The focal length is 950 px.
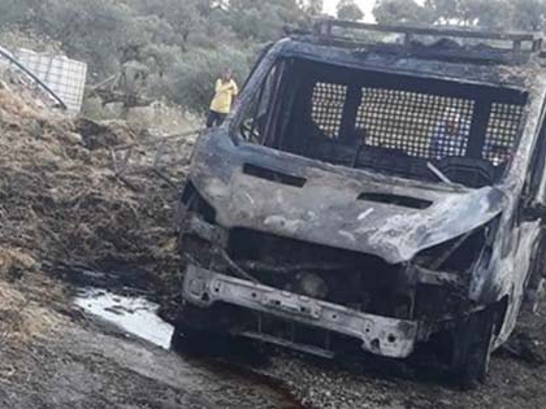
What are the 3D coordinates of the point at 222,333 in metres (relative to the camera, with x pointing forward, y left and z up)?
(5.25, 0.28, -0.71)

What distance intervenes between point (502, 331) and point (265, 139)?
1.94 metres

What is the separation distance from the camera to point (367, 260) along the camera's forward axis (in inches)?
192

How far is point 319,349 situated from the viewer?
4951 mm

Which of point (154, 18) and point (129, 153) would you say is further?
point (154, 18)

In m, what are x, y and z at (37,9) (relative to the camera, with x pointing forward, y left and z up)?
(31.28, 7.79, 6.44)

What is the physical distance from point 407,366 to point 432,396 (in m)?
0.27

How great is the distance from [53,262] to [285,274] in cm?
238

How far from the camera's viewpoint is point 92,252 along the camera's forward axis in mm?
7200

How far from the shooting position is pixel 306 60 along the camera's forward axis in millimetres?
6100

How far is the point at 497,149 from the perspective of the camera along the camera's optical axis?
6.34 m

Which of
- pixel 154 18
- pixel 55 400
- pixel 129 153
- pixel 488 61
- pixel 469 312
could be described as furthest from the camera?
pixel 154 18

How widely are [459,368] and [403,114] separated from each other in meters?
2.00

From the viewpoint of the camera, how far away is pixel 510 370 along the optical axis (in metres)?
6.00

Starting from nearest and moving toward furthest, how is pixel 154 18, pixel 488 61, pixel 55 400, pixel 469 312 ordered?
pixel 55 400 → pixel 469 312 → pixel 488 61 → pixel 154 18

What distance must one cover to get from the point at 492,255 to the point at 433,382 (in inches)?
37.6

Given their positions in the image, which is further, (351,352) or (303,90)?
(303,90)

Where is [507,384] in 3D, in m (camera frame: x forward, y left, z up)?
(5.68, -1.40, -1.08)

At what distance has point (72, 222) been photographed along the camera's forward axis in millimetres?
7943

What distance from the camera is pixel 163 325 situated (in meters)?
5.71

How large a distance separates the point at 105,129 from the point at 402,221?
9.76m

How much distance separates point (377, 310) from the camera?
16.2 ft

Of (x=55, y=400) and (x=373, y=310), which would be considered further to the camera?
(x=373, y=310)
